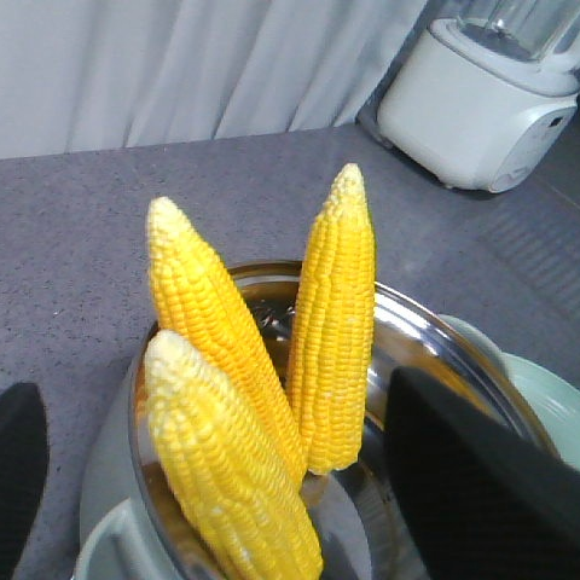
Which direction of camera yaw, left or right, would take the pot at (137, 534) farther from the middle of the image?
right
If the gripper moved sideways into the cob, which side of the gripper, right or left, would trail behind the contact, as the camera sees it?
left
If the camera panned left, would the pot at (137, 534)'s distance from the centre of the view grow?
no
